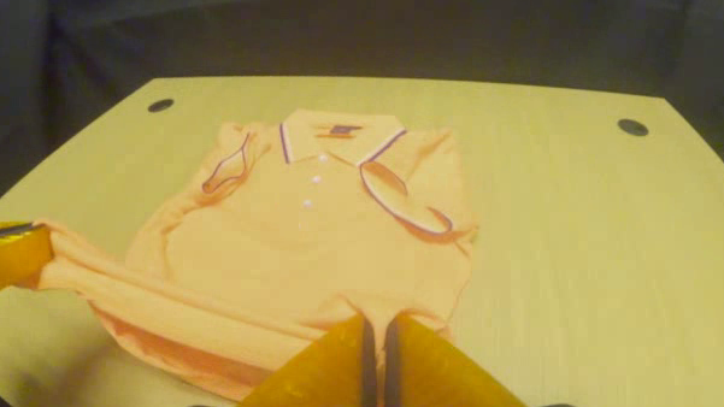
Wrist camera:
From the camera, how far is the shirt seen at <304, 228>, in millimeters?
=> 377
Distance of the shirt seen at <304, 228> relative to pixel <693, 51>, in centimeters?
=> 75.1
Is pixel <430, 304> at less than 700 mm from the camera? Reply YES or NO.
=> YES
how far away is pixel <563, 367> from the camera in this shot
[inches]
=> 9.5
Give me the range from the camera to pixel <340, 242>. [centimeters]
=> 36.0
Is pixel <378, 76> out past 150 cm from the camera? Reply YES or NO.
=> NO
